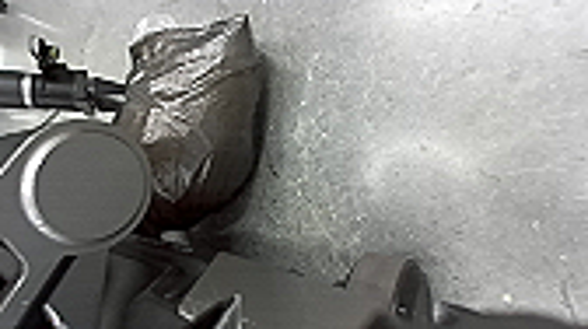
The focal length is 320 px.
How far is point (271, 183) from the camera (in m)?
0.548
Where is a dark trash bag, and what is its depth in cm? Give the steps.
Pixel: (194, 78)
Endpoints: (179, 31), (209, 210)
Span in the image = √((209 − 179)² + (210 − 31)²) = 181 px
Real span ≈ 28.6 cm
Depth = focal length × real span ÷ span in the image = 320 × 28.6 ÷ 181 = 50.6 cm
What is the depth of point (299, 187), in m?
0.515
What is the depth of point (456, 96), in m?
0.391
